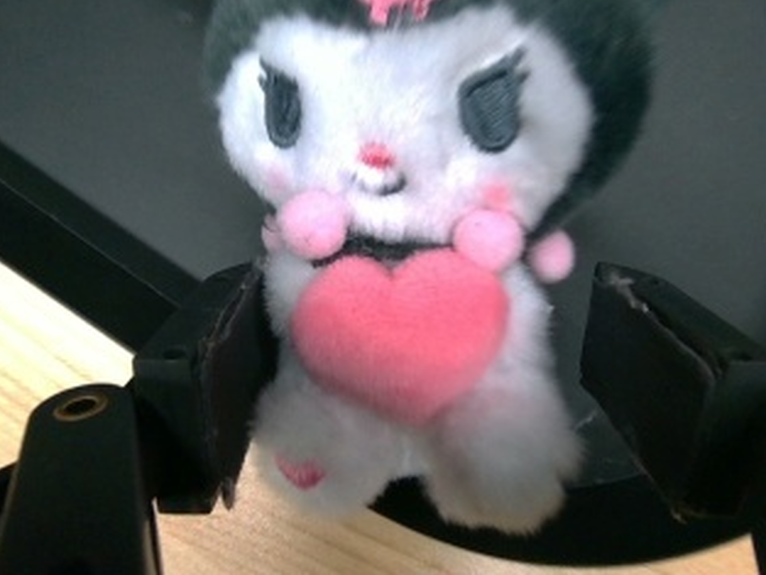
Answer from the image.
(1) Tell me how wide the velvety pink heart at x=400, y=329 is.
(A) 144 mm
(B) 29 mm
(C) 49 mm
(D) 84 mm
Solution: (B)
